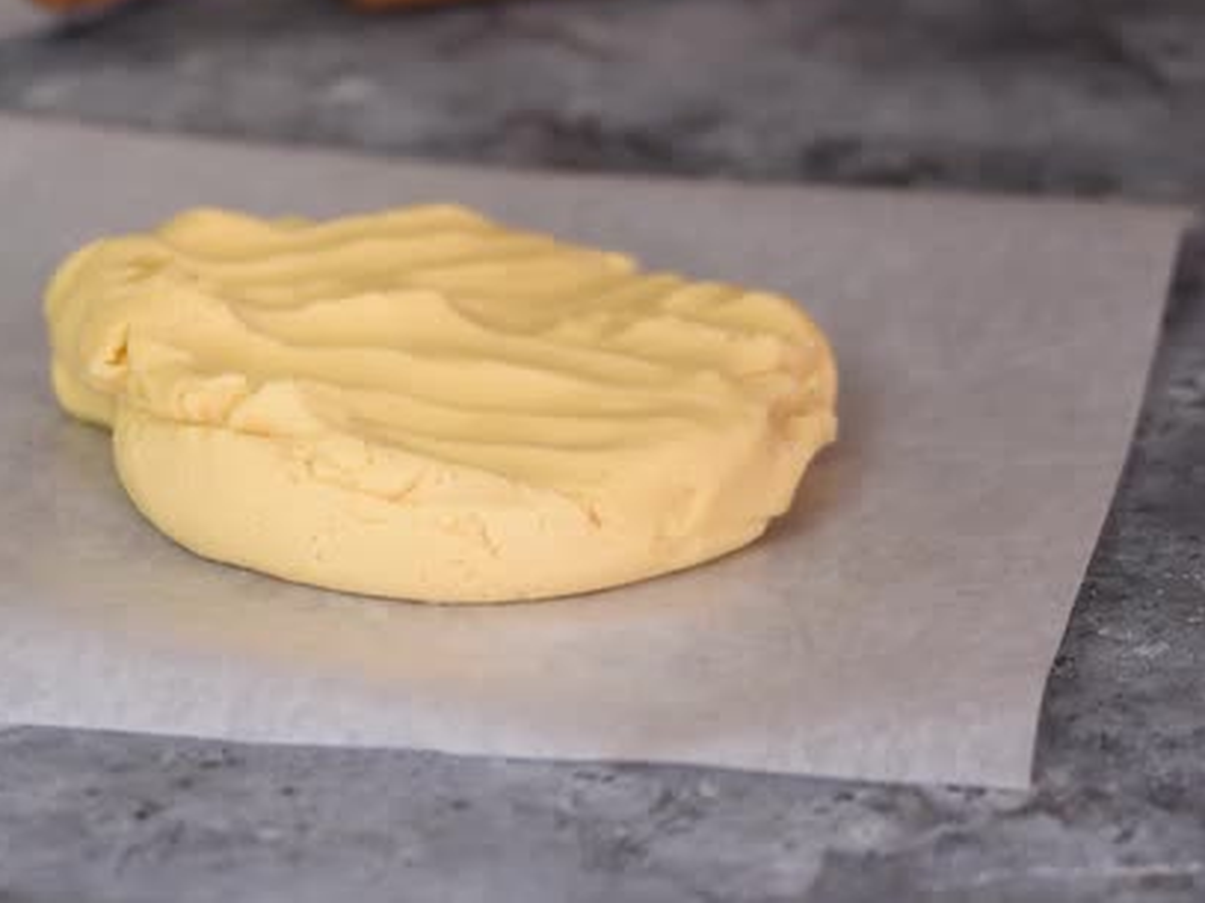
Query: quick q: point column 951, row 472 under 140 cm from the cam?
Result: Yes.
Query: Say the depth of the yellow dough. Report lengths in cm.
Result: From where the picture was taken, the yellow dough is about 79.0 cm away.
Query: Where along the depth axis is the parchment paper, counting from the camera, in cm?
Result: The camera sees the parchment paper at a depth of 75.6 cm.
Query: What's the z-distance of point column 276, row 93 from the camera, in cm?
Result: In camera coordinates, point column 276, row 93 has a depth of 103.0 cm.
Query: Quick one: depth of point column 1091, row 472, in cm?
Result: Point column 1091, row 472 lies at roughly 81.7 cm from the camera.
